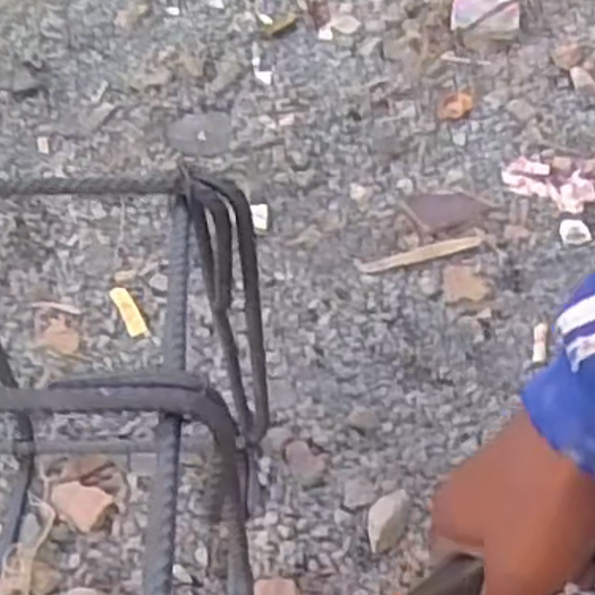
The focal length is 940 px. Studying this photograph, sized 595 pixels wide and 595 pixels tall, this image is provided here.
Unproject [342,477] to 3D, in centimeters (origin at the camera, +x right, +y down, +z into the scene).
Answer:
(3.3, 13.0, 67.9)

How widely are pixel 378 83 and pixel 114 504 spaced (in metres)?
0.56

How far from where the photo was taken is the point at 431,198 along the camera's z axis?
86.5 cm

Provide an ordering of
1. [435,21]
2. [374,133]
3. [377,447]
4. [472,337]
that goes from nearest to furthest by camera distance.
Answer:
[377,447] < [472,337] < [374,133] < [435,21]

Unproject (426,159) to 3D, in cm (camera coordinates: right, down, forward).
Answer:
(12.6, -13.5, 91.6)

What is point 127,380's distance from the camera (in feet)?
1.31

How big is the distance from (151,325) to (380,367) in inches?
7.73

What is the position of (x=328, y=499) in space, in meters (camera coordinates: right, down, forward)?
(0.022, 0.143, 0.669)

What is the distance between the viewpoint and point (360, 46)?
1055 mm

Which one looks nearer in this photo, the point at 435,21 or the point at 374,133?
the point at 374,133

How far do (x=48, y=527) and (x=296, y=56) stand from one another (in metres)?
0.61

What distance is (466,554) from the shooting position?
419 mm

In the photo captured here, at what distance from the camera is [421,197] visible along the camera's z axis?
0.86 metres

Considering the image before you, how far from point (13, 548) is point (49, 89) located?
547mm

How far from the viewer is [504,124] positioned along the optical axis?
944 millimetres

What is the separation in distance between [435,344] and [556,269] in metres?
0.13

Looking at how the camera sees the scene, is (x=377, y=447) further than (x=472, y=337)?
No

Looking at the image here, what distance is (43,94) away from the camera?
1.01 metres

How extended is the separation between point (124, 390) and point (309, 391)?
1.136 feet

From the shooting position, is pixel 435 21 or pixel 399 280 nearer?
pixel 399 280

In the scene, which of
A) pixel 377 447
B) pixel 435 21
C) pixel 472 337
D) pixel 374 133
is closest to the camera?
pixel 377 447

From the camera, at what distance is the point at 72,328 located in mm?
787

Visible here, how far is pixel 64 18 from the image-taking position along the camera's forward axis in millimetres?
1088
